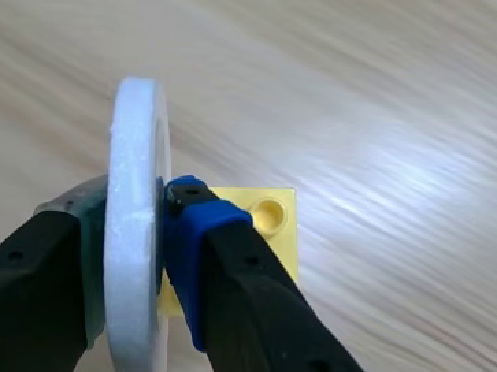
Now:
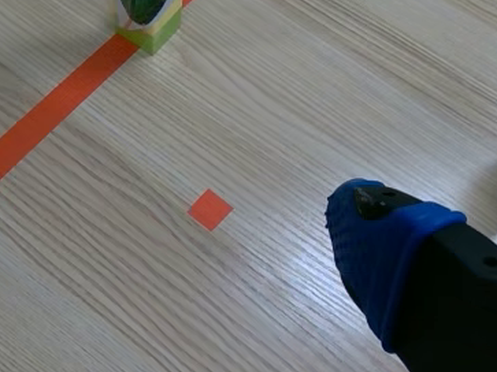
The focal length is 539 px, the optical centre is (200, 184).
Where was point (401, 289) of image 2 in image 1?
on the gripper
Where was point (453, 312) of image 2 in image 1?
on the gripper
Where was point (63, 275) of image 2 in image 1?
out of view
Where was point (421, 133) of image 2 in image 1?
hidden
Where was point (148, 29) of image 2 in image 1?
out of view
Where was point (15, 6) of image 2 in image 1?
out of view
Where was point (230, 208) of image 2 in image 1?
out of view
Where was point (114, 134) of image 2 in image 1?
out of view
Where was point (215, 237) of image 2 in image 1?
out of view
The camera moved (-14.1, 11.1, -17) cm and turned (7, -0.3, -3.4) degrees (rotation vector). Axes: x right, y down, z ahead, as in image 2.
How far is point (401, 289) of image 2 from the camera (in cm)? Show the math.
In image 1: it moves with the camera, so can't triangulate
Depth ≈ 9.9 cm
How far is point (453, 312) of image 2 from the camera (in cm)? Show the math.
In image 1: it moves with the camera, so can't triangulate
Depth ≈ 8.6 cm
